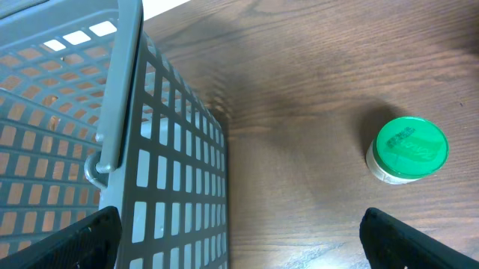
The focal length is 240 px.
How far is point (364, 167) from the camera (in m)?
0.34
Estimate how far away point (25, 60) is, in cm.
27.1
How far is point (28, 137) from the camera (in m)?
0.33
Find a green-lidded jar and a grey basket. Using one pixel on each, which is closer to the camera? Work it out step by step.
Green-lidded jar: at (408, 152), depth ≈ 24.9 cm
Grey basket: at (85, 122), depth ≈ 39.4 cm
Comparison: 24.9 < 39.4
Answer: green-lidded jar
